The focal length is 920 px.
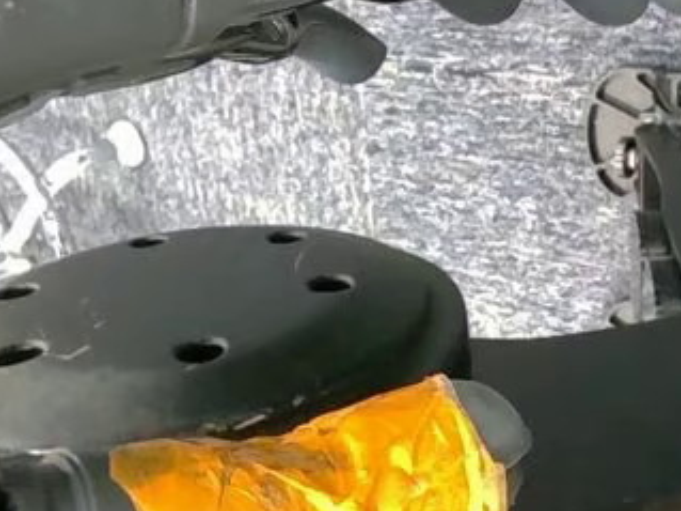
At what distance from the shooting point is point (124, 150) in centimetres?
102.1

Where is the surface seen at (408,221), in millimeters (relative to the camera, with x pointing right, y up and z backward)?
(62, 30, -804)

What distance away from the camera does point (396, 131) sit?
30.57 inches

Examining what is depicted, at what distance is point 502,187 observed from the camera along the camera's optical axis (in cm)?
72.6

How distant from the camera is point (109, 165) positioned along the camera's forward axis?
104.6cm

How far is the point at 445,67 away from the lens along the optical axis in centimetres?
72.2

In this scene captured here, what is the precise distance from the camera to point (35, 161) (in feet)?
3.703

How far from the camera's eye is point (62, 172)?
109.5 cm

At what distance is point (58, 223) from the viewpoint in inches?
44.92

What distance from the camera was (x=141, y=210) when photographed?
1039 millimetres
